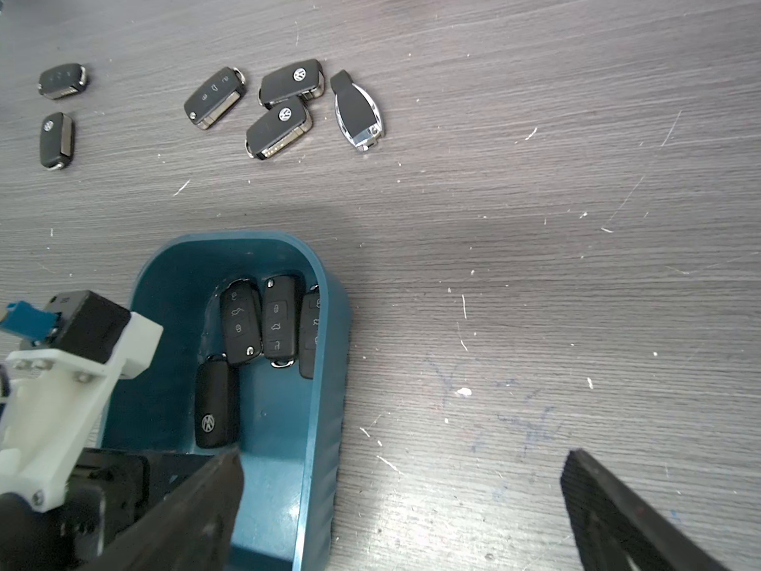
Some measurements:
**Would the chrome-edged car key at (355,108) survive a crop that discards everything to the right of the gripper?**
Yes.

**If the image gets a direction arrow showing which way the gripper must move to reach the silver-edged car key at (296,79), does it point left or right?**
Left.

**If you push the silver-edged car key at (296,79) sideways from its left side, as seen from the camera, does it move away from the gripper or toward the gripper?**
Toward the gripper.

